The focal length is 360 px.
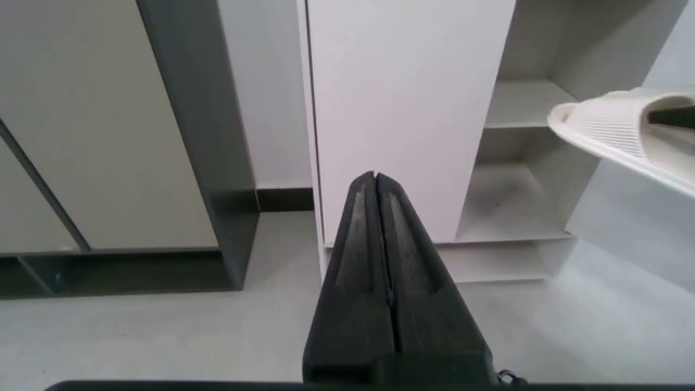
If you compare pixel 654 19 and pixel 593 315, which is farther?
pixel 593 315

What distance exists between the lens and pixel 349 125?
508 millimetres

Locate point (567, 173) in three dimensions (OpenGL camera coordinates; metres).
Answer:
(0.403, 0.049, -0.647)

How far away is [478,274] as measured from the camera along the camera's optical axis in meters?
0.724

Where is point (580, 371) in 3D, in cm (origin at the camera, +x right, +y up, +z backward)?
(40.1, -29.6, -60.6)

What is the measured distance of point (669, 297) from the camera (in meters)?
0.711

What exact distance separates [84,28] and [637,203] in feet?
2.607

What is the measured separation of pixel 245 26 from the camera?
25.72 inches

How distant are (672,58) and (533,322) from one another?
0.474 m

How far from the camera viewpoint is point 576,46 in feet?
2.077

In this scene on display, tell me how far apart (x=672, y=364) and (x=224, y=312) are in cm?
81.3

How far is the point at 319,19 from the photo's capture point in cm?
42.1

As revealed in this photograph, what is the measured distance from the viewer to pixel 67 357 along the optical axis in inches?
24.64

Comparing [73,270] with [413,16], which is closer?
[413,16]

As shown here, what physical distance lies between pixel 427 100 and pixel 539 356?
49.4 cm

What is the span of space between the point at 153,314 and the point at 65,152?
1.131 ft

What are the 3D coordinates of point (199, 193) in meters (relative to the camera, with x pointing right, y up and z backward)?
(-0.237, 0.010, -0.571)

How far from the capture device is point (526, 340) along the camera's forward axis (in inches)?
25.49

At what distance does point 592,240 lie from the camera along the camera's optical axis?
0.626 metres

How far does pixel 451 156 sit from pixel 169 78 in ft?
1.335

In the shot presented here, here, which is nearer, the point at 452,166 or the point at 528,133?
the point at 452,166
